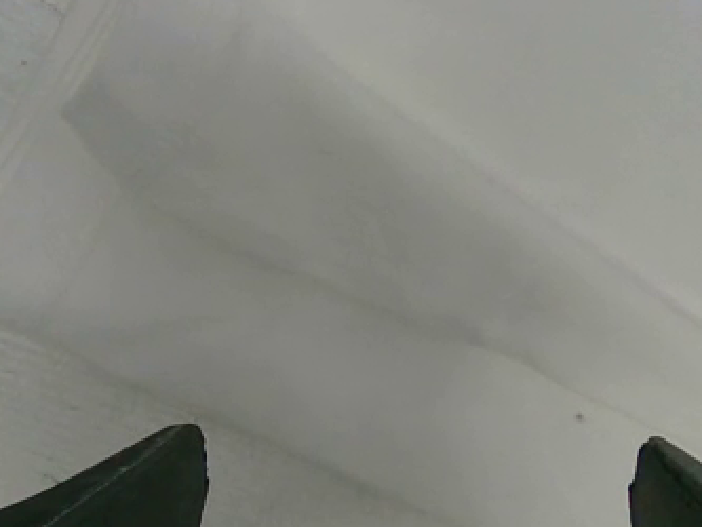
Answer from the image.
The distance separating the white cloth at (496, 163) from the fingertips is 9.2 cm.
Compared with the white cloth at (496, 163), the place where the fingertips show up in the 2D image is lower.
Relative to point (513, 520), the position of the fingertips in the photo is higher.
